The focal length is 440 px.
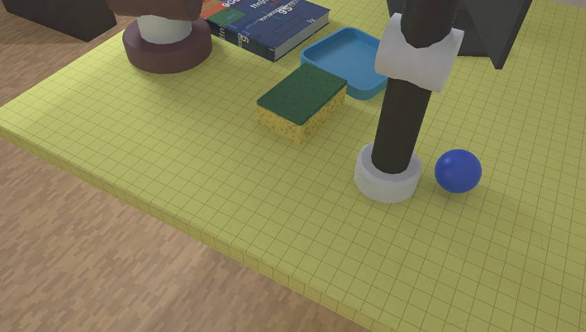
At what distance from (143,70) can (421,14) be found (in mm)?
432

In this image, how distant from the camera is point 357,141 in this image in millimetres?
542

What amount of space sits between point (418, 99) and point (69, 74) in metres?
0.498

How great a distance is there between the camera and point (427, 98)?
0.392 meters

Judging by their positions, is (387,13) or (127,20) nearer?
(387,13)

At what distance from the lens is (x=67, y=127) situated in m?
0.549

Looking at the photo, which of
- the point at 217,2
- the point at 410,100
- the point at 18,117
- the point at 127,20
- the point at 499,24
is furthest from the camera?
the point at 127,20

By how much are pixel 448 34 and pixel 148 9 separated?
40.0cm

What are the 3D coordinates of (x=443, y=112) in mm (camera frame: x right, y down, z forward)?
(202, -72, 583)

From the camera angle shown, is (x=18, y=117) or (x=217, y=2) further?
(x=217, y=2)

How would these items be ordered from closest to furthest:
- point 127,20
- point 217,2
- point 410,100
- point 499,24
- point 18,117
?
point 410,100 → point 499,24 → point 18,117 → point 217,2 → point 127,20

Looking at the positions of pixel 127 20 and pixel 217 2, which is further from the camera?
pixel 127 20

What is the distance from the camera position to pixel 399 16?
1.194 feet

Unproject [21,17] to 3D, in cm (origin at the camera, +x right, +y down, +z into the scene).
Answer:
(-128.6, -70.1, 206.0)

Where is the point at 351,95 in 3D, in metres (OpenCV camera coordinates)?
(0.080, -0.097, 0.600)

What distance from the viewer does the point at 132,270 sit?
3.859ft

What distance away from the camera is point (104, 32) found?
6.491ft

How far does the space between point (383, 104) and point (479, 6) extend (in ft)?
0.866

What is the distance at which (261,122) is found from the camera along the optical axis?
0.553m

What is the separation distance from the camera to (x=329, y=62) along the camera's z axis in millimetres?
651

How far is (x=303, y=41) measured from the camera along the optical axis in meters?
0.693

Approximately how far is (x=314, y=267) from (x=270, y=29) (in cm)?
40.1

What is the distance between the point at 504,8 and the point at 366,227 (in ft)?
0.971
